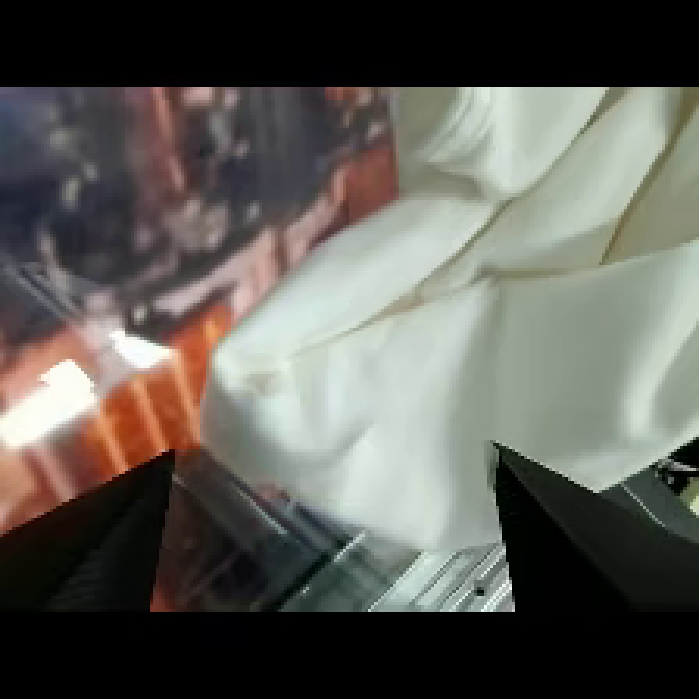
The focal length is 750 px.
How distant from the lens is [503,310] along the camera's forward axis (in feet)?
1.10

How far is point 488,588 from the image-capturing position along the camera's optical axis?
1.520ft

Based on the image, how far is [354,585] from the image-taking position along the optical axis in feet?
1.13

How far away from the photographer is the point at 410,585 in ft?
1.25

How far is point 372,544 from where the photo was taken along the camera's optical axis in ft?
1.12

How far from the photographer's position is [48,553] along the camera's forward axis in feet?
0.26

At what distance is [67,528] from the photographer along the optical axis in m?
0.09

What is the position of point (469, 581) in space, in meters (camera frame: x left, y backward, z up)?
(-0.084, -0.436, -0.129)

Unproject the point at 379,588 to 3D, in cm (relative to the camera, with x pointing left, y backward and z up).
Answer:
(-2.6, -36.1, -10.9)

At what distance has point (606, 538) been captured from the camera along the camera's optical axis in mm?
81

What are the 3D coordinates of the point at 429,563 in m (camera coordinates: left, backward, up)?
(-0.053, -0.384, -0.103)

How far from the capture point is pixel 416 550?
37.0 centimetres
